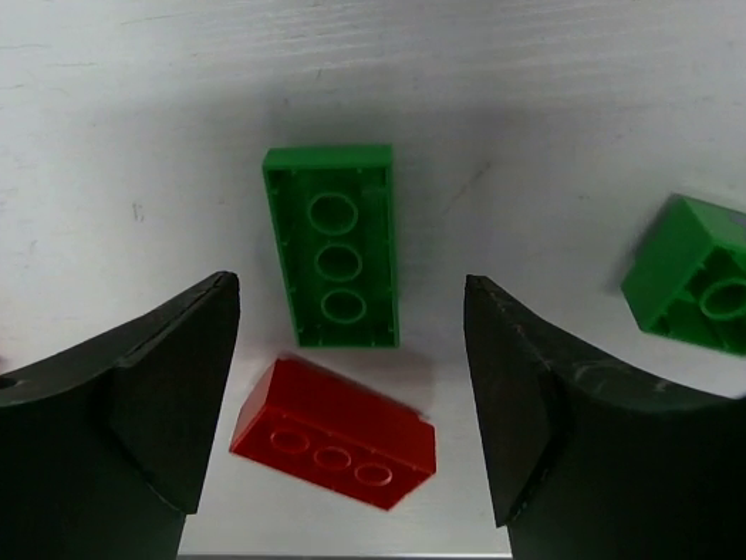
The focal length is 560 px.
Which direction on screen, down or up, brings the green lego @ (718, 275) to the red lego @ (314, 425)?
Down
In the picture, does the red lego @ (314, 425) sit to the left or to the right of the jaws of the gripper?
Left
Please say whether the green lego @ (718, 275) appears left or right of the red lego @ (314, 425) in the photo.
Right
